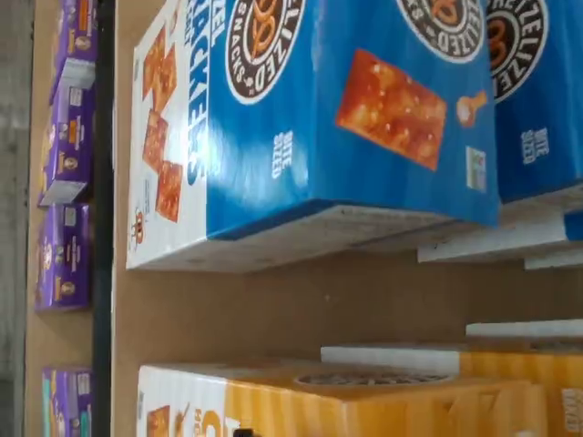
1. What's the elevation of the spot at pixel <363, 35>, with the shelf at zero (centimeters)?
21.5 centimetres
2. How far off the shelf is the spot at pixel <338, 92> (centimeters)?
21.3 centimetres
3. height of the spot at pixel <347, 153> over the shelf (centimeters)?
21.4 centimetres
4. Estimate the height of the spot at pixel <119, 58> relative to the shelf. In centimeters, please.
0.0 centimetres
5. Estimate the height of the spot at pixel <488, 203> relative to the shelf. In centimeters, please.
21.4 centimetres
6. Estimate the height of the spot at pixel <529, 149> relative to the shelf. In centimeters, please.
18.8 centimetres
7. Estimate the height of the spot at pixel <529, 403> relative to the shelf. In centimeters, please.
21.8 centimetres
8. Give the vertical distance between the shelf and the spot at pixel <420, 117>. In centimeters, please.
21.7 centimetres
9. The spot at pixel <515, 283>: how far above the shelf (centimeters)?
0.0 centimetres
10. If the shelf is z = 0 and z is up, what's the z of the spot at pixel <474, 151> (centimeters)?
21.5 centimetres
